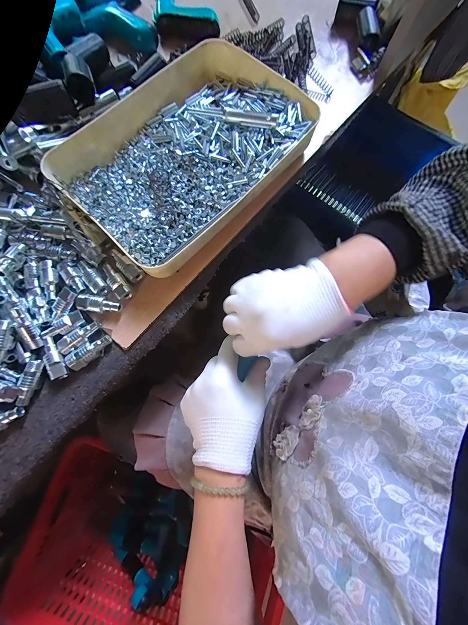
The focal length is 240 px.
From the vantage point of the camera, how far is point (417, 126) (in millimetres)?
562

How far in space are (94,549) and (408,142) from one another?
1378 mm

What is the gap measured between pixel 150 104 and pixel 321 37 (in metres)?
0.339

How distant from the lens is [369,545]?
142 mm

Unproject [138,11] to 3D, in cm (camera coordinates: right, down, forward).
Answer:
(-18.3, -57.5, 46.3)

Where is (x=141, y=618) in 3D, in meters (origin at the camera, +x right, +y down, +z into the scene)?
(-0.215, 0.709, 0.562)

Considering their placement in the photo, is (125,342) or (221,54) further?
(221,54)

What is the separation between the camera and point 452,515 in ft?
0.448

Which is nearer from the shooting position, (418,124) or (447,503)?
(447,503)

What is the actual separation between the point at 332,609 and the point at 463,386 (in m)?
0.159

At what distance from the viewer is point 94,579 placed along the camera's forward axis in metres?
0.619

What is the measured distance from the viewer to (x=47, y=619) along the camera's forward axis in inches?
19.78

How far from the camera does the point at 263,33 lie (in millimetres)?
420

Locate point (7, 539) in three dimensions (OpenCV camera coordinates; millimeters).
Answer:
(-600, 601, 642)

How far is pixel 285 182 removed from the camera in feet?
1.179

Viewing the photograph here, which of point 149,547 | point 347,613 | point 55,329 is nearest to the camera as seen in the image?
point 347,613

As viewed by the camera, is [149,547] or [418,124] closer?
[418,124]

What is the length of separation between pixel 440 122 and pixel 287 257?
98.6 centimetres

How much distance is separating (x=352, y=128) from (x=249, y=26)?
33.4cm

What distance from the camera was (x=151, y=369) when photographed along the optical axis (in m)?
0.515

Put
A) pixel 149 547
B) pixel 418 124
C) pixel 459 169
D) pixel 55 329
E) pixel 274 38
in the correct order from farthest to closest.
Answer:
1. pixel 149 547
2. pixel 418 124
3. pixel 274 38
4. pixel 55 329
5. pixel 459 169

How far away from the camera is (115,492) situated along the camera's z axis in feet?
2.490

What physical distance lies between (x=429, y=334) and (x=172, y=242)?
10.93 inches
